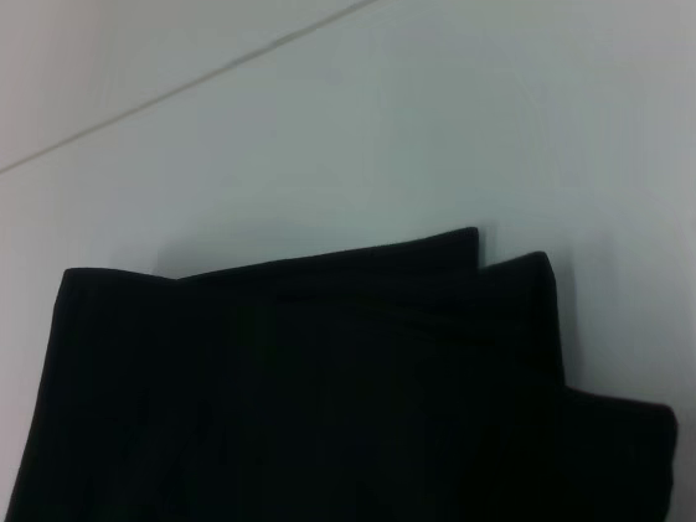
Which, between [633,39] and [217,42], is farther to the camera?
[217,42]

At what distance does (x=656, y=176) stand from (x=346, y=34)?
6.97 inches

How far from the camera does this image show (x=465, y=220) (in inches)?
10.92

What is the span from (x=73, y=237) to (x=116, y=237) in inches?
1.77

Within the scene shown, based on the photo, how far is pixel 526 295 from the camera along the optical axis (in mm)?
247

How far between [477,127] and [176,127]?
0.204 meters

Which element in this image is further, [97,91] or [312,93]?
[97,91]

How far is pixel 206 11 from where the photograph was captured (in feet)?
1.481

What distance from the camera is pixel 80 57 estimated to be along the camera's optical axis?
1.766ft

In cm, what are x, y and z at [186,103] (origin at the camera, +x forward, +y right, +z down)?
(43.1, -9.2, -9.0)

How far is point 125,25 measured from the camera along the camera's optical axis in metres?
0.512

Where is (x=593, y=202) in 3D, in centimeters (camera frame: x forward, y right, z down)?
(24.7, 8.1, -1.9)

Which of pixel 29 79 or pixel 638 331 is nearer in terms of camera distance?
pixel 638 331

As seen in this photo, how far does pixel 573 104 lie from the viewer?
0.265 metres

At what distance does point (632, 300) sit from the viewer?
228 millimetres

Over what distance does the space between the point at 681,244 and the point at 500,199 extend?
6.7 cm

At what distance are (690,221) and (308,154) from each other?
176 mm

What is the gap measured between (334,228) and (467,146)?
67 millimetres

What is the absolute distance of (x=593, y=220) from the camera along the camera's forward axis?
0.804 feet

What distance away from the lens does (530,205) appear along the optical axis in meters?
0.262

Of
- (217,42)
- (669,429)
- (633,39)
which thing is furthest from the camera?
(217,42)

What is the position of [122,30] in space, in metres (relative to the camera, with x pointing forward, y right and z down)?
(0.513, -0.152, -0.156)

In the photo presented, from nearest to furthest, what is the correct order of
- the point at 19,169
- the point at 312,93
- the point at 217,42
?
the point at 312,93, the point at 217,42, the point at 19,169
